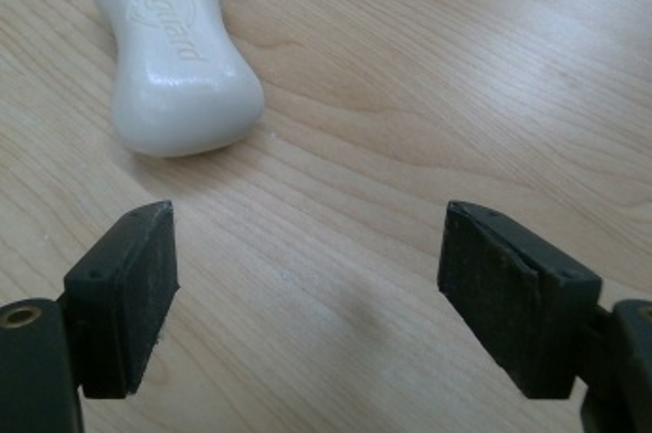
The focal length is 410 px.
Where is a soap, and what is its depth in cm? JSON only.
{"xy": [174, 66], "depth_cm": 12.9}
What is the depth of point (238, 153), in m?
0.153
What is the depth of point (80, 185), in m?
0.144
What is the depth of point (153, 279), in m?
0.083
